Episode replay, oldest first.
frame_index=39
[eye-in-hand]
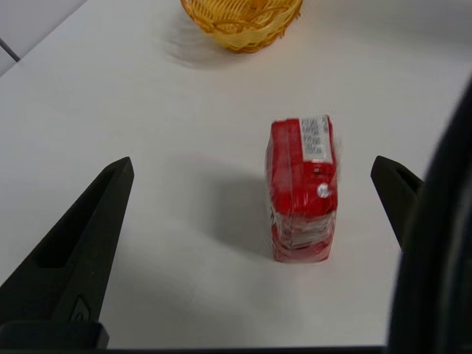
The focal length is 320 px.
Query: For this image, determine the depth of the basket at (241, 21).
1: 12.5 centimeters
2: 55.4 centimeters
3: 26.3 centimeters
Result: 3: 26.3 centimeters
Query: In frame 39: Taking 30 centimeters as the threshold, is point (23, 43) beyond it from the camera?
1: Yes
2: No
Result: 1: Yes
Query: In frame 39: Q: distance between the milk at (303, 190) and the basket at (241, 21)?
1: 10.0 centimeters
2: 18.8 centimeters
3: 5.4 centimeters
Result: 2: 18.8 centimeters
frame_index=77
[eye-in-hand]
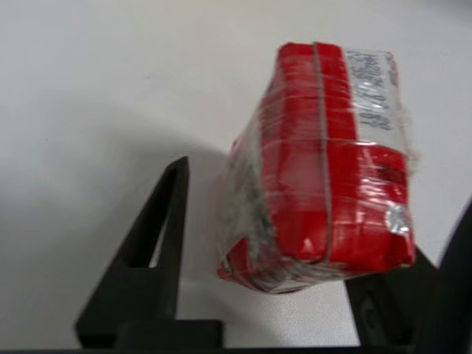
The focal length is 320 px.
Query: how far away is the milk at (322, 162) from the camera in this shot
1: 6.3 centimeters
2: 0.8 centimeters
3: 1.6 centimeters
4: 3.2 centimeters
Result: 1: 6.3 centimeters
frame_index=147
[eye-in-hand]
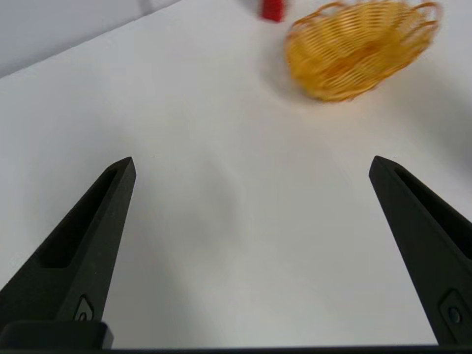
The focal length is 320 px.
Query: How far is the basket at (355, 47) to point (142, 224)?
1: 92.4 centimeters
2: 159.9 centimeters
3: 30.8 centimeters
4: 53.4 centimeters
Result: 3: 30.8 centimeters
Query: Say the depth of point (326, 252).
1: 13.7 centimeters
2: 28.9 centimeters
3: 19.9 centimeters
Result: 2: 28.9 centimeters
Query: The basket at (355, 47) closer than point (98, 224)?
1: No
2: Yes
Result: 1: No
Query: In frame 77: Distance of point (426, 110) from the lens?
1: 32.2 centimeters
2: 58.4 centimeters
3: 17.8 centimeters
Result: 3: 17.8 centimeters
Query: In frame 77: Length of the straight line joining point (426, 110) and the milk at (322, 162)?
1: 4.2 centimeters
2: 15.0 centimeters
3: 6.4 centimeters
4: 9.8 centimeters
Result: 2: 15.0 centimeters
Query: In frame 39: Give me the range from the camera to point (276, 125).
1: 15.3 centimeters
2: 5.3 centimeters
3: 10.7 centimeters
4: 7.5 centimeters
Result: 1: 15.3 centimeters
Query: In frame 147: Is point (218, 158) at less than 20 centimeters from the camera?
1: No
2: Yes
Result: 1: No
